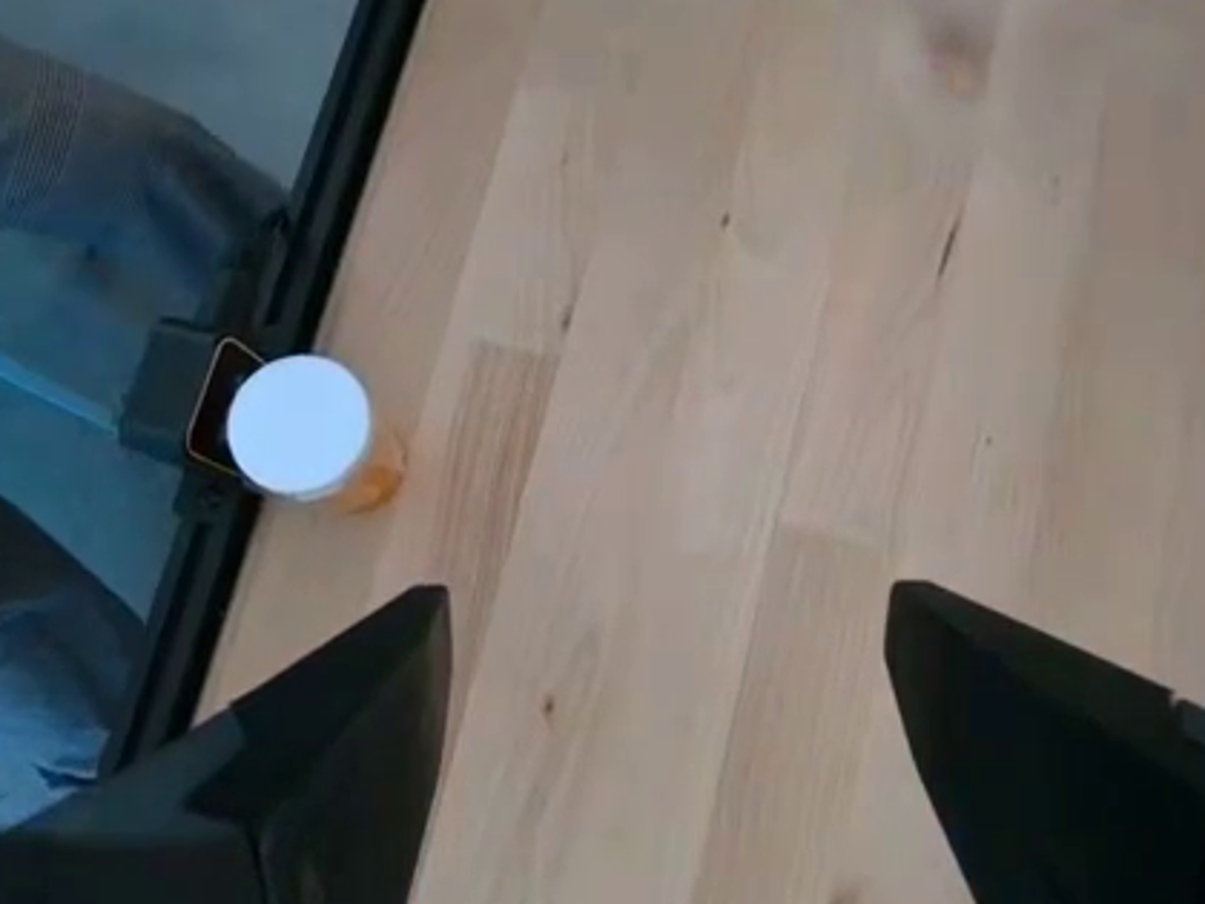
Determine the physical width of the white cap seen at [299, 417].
Maybe 4.6 cm.
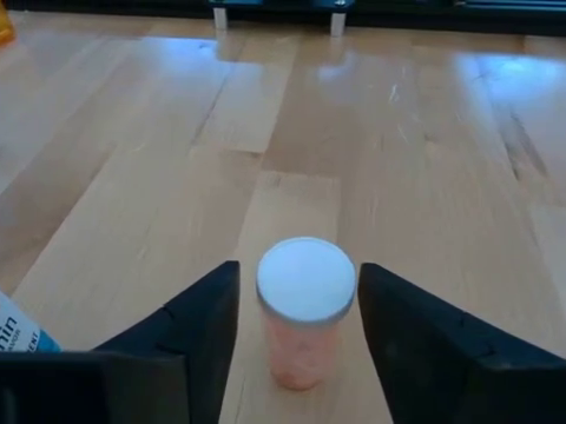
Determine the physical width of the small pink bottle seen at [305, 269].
Maybe 2.1 cm.
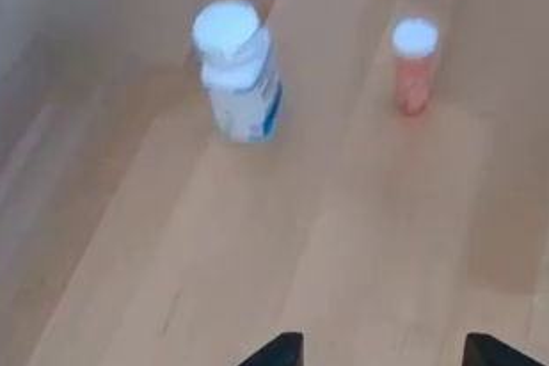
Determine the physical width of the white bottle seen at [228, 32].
Maybe 4.6 cm.
